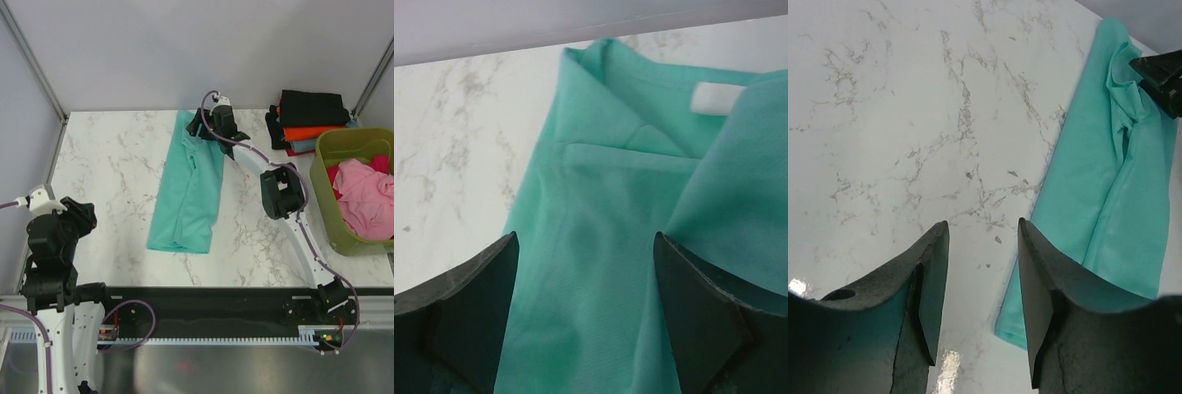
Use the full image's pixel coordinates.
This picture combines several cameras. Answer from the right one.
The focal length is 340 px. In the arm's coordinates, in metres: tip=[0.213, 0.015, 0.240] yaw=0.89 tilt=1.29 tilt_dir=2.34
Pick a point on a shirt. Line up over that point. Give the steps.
Shirt: at (1073, 199)
Spot straight below the gripper: (896, 284)
Gap right in the image: about 0.227 m
Gap up in the image: about 0.121 m
Image right, in the arm's axes = (cos(yaw), sin(yaw)) = (cos(0.89), sin(0.89)) = (0.629, 0.777)
Image up, in the arm's axes = (-sin(yaw), cos(yaw)) = (-0.777, 0.629)
Move = gap right * image right + gap up * image up = 0.227 * (0.629, 0.777) + 0.121 * (-0.777, 0.629) = (0.049, 0.252) m
Target = tip + move = (0.213, 0.015) + (0.049, 0.252) = (0.262, 0.267) m
Length of the move = sqrt(0.049^2 + 0.252^2) = 0.257 m
Lined up before the move (within 0.02 m)? 0.257 >= 0.02, so no
